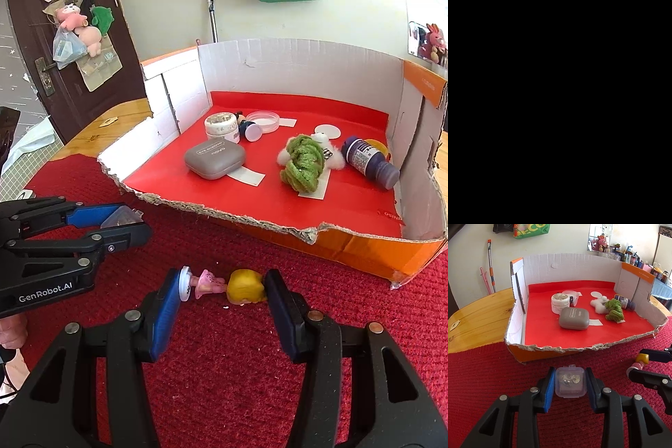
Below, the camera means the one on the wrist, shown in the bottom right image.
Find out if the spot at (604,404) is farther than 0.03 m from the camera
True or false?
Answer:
True
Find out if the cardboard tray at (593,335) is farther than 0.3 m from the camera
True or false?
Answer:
False
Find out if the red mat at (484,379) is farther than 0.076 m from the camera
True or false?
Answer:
True
